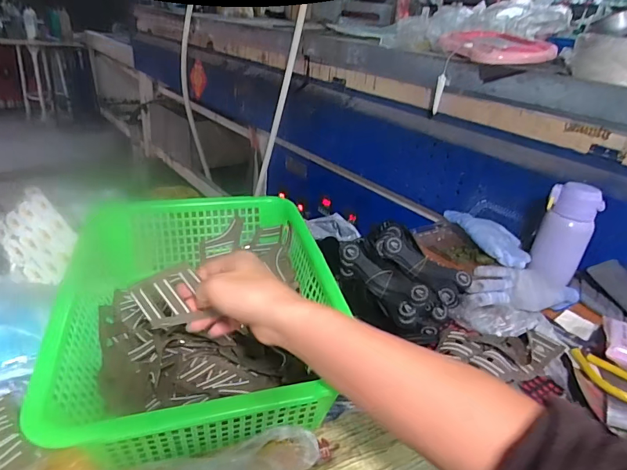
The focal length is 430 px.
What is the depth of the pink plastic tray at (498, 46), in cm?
104.0
